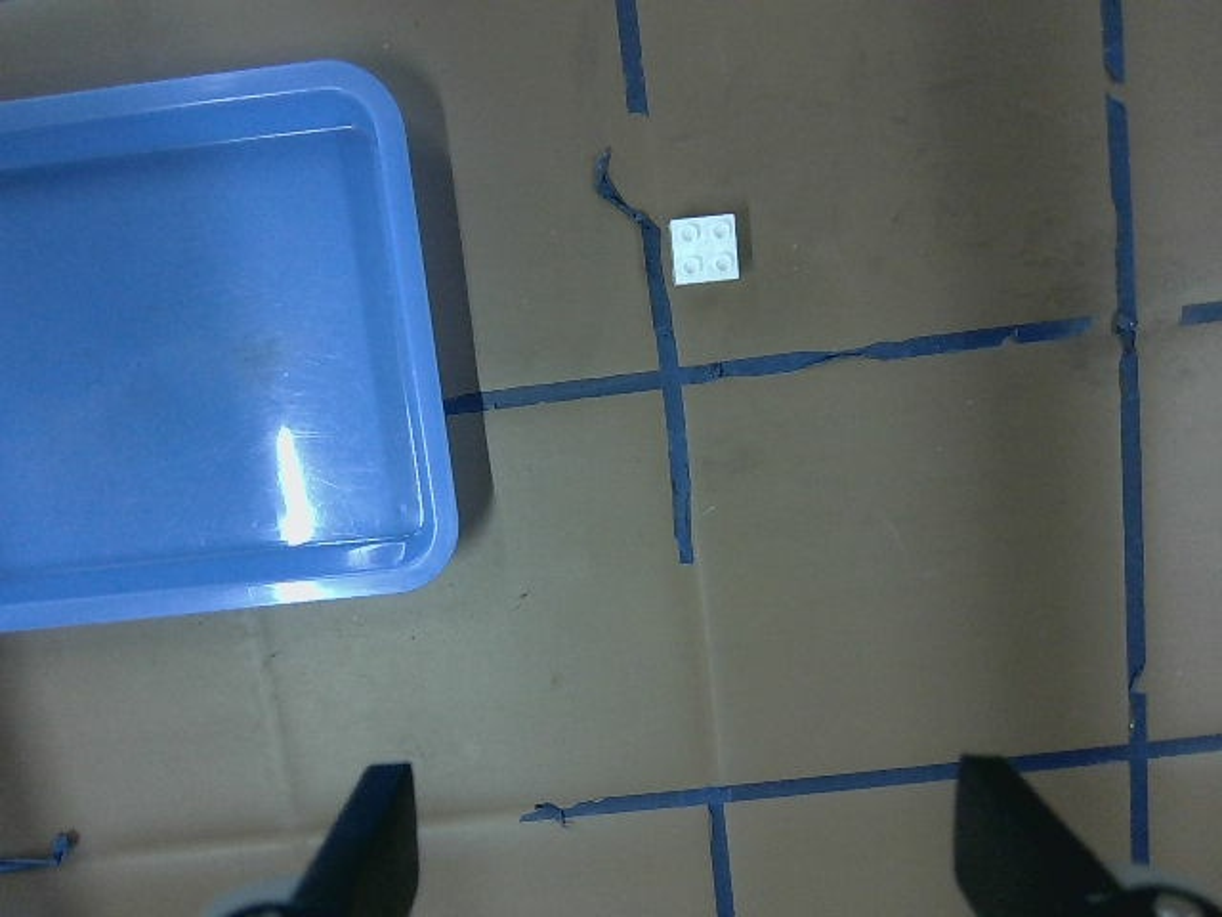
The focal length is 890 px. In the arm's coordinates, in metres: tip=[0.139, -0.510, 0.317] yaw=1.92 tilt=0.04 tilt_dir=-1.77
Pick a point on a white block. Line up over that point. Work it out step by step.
White block: pixel (701, 243)
Where the gripper would land: (657, 510)
Error right in the image ~ 0.024 m
Error up in the image ~ 0.136 m
Image right, in the arm's axes = (cos(yaw), sin(yaw)) = (cos(1.92), sin(1.92)) = (-0.342, 0.940)
Image up, in the arm's axes = (-sin(yaw), cos(yaw)) = (-0.940, -0.342)
Move = error right * image right + error up * image up = 0.024 * (-0.342, 0.940) + 0.136 * (-0.940, -0.342) = (-0.136, -0.024) m
Goal = tip + move = (0.139, -0.510) + (-0.136, -0.024) = (0.003, -0.534) m
Distance to move = sqrt((-0.136)**2 + (-0.024)**2) = 0.138 m
Lined up already (within 0.02 m)? 0.138 >= 0.02, so no
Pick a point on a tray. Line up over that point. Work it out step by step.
Tray: pixel (222, 419)
Where the gripper would land: (657, 510)
Error right in the image ~ -0.232 m
Error up in the image ~ 0.055 m
Image right, in the arm's axes = (cos(yaw), sin(yaw)) = (cos(1.92), sin(1.92)) = (-0.342, 0.940)
Image up, in the arm's axes = (-sin(yaw), cos(yaw)) = (-0.940, -0.342)
Move = error right * image right + error up * image up = -0.232 * (-0.342, 0.940) + 0.055 * (-0.940, -0.342) = (0.028, -0.237) m
Goal = tip + move = (0.139, -0.510) + (0.028, -0.237) = (0.167, -0.747) m
Distance to move = sqrt(0.028**2 + (-0.237)**2) = 0.239 m
Lined up already (within 0.02 m)? 0.239 >= 0.02, so no
